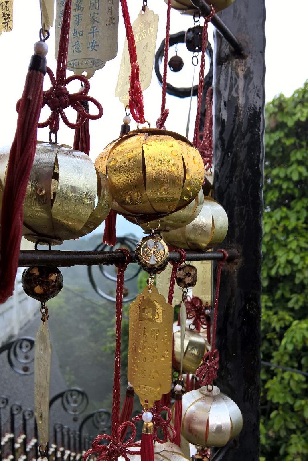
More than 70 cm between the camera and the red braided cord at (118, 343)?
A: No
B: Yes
A
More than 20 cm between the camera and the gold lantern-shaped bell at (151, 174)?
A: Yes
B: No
A
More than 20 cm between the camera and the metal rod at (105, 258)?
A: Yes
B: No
A
